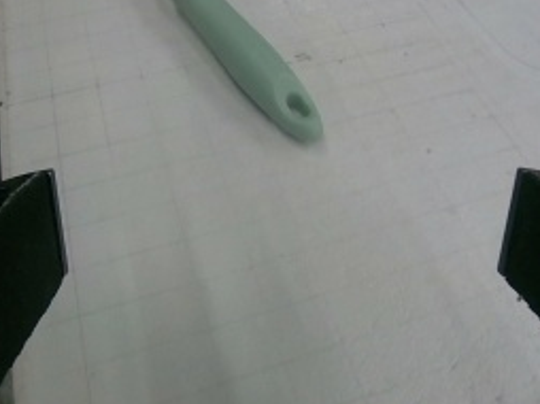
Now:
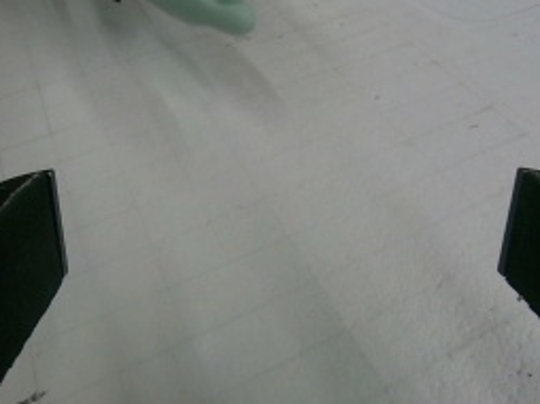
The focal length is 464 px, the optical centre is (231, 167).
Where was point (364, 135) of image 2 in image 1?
[409, 192]
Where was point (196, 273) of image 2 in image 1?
[235, 317]
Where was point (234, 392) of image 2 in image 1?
out of view
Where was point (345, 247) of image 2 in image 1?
[373, 313]
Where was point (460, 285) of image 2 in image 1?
[471, 369]
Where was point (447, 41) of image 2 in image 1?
[511, 92]
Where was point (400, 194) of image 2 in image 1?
[433, 265]
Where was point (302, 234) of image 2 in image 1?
[335, 293]
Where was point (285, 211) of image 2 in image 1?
[323, 266]
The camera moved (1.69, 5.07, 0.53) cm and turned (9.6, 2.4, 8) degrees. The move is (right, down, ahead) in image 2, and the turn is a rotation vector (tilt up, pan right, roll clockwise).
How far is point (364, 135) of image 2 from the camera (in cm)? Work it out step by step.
Match in image 1: (409, 192)
Lens distortion: small
With the camera's turn undone = (409, 192) rotated by (-9.6, -2.4, -8) degrees = (397, 246)
Parallax in y = 246 - 135 = 111 px
Pixels from centre = 246 - 167 = 79 px
Depth = (focal length * move down - pixels from centre * move ahead) / parallax = (464 * 5.07 - 79 * 0.53) / 111 = (2352.48 - 41.87) / 111 = 2310.61 / 111 = 20.8 cm
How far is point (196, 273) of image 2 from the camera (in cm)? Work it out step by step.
Match in image 1: (235, 317)
Lens distortion: small
With the camera's turn undone = (235, 317) rotated by (-9.6, -2.4, -8) degrees = (243, 408)
Parallax in y = 408 - 273 = 135 px
Pixels from centre = 408 - 167 = 241 px
Depth = (focal length * move down - pixels from centre * move ahead) / parallax = (464 * 5.07 - 241 * 0.53) / 135 = (2352.48 - 127.73) / 135 = 2224.75 / 135 = 16.5 cm
